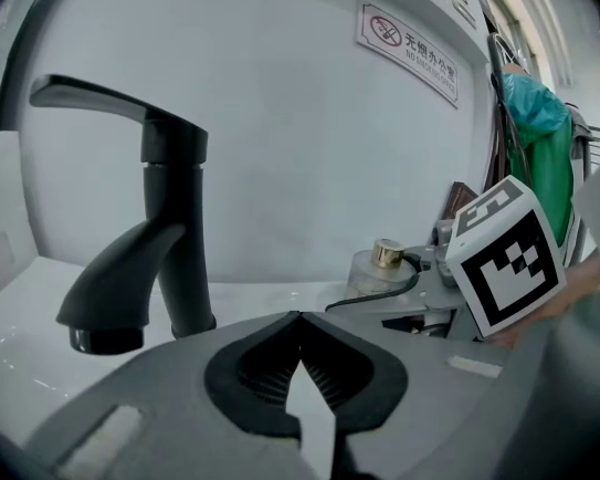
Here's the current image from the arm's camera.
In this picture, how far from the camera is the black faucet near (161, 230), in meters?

Roughly 0.070 m

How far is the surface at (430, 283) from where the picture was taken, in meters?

Roughly 0.110 m

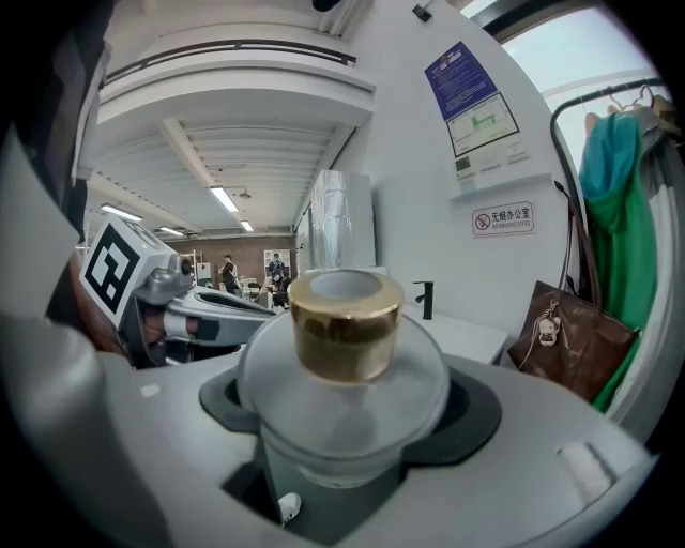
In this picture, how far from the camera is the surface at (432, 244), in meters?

Roughly 0.752 m

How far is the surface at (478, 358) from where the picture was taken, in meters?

Roughly 0.352 m

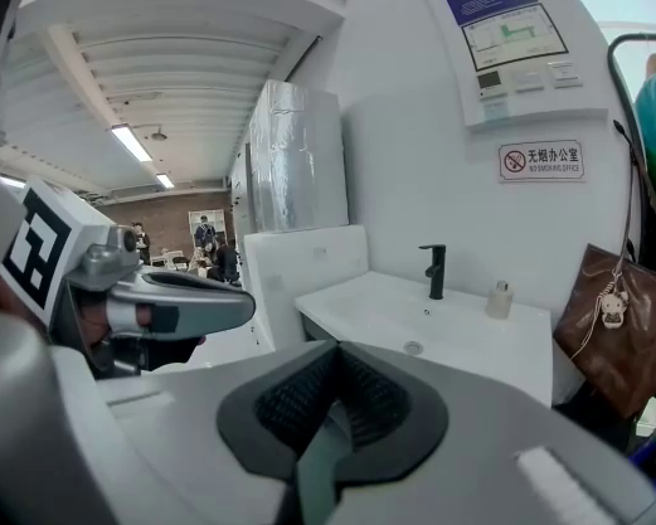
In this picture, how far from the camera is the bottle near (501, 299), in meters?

Roughly 0.381 m

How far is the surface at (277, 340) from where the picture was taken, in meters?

Roughly 0.702 m

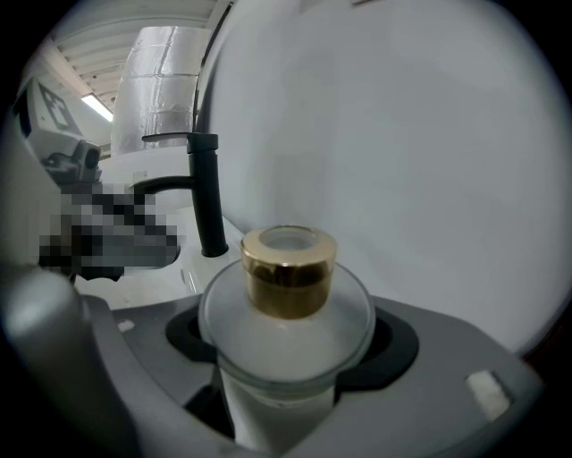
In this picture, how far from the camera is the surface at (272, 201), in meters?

Roughly 0.202 m

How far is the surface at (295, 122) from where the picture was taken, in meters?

Roughly 0.140 m

